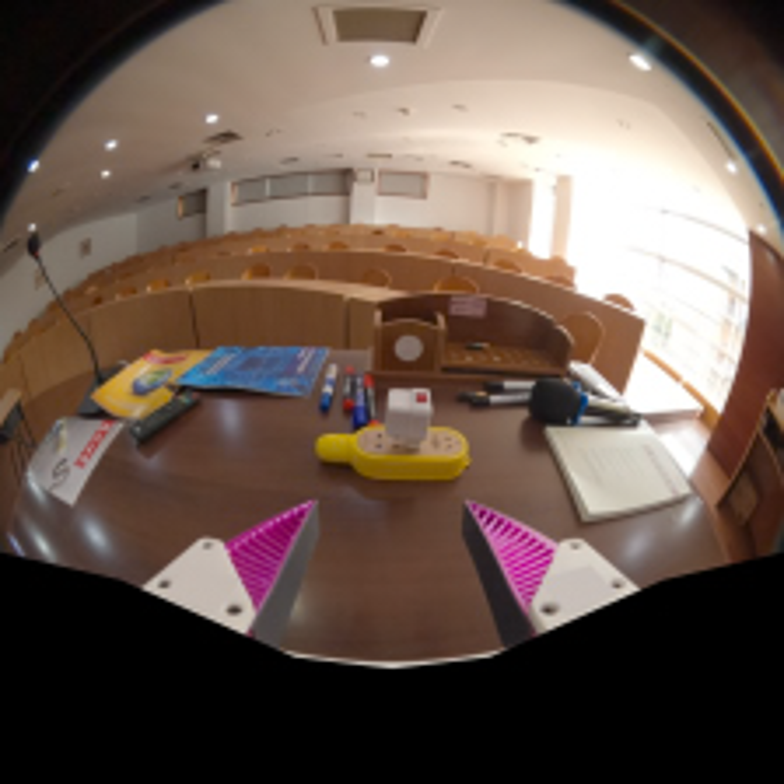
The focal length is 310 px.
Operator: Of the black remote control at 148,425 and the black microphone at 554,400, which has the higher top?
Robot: the black microphone
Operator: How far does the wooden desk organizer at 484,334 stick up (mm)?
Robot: 126 mm
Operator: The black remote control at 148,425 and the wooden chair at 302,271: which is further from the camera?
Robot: the wooden chair
